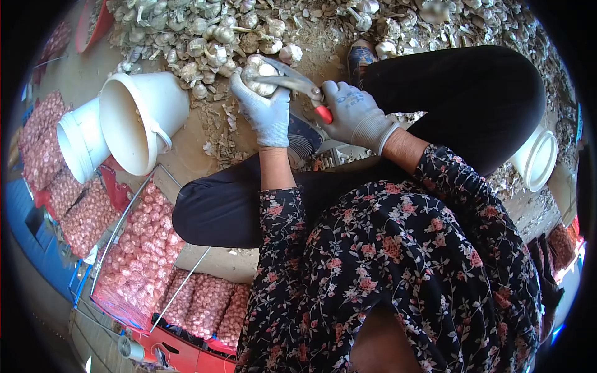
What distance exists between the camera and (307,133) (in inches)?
20.31

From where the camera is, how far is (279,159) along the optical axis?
310 millimetres

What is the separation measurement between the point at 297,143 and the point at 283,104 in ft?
0.739

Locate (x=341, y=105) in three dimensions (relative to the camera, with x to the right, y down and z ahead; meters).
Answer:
(0.063, -0.130, 0.257)

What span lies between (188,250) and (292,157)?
1.323 metres

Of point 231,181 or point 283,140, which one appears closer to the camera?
point 283,140

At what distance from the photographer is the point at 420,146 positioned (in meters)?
0.229

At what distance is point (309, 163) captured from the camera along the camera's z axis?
627mm

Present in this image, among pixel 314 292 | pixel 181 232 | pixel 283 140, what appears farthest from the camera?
pixel 181 232

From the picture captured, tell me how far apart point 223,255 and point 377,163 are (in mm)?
1181

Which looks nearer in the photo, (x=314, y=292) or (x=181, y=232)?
(x=314, y=292)

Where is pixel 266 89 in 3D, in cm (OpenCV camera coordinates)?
(-5.0, -15.9, 25.9)

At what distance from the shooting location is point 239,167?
1.442 ft

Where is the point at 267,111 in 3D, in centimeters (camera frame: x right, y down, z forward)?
(-4.8, -12.5, 27.2)

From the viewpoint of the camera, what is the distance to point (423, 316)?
4.62 inches

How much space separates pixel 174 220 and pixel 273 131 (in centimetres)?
30.7

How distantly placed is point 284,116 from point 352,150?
382mm

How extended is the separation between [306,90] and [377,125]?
4.85 inches

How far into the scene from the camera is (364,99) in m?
0.258

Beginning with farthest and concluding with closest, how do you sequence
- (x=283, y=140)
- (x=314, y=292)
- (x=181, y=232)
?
(x=181, y=232)
(x=283, y=140)
(x=314, y=292)

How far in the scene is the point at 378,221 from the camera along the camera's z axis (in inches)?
8.51

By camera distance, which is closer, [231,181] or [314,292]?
[314,292]

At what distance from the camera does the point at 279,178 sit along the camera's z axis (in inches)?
12.44
